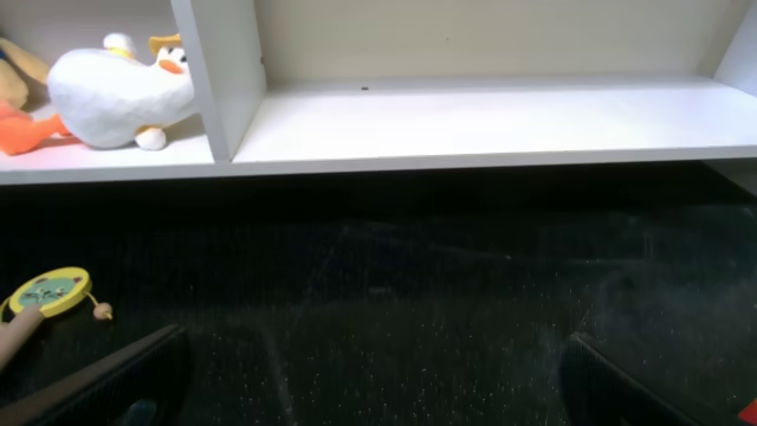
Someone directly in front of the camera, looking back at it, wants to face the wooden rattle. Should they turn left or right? right
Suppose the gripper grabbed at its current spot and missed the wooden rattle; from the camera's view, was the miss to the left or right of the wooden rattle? right
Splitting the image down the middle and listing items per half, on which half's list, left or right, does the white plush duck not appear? right
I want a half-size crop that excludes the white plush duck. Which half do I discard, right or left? left
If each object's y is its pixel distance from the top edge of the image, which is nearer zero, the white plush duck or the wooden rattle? the white plush duck
